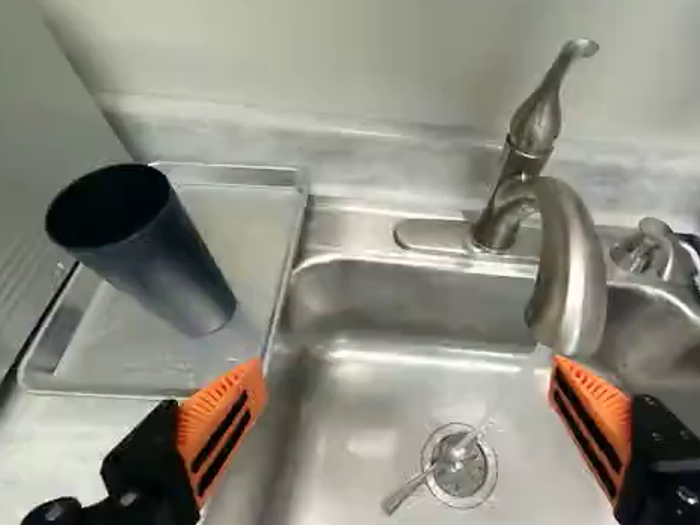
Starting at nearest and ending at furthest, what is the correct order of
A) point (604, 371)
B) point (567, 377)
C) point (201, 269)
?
point (567, 377) < point (201, 269) < point (604, 371)

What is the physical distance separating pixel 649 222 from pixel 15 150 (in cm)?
68.0

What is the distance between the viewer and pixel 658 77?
1.199 ft

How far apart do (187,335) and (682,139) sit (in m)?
0.648

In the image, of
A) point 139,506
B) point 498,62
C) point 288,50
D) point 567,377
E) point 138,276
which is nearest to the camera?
point 139,506

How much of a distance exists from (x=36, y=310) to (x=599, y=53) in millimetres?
644

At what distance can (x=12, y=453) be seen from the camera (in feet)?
1.193

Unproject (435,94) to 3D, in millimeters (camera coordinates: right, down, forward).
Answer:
(104, -203, 438)

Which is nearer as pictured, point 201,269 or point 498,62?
point 201,269

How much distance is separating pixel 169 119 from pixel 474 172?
1.324 ft

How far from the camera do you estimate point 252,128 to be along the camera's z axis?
49.7 cm

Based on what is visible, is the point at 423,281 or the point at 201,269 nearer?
the point at 201,269

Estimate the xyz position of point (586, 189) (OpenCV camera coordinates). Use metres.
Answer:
(0.328, -0.102, 0.465)

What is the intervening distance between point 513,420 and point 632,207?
0.369m

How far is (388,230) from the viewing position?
49.4 centimetres

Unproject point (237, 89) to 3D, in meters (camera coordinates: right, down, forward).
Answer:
(-0.137, -0.214, 0.485)

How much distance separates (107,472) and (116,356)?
0.345 m

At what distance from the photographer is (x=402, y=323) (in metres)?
0.566

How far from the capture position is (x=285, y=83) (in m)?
0.467

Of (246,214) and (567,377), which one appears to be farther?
(246,214)

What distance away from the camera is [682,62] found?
348 millimetres

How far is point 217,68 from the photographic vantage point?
0.468 meters

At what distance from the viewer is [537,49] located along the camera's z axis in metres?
0.373
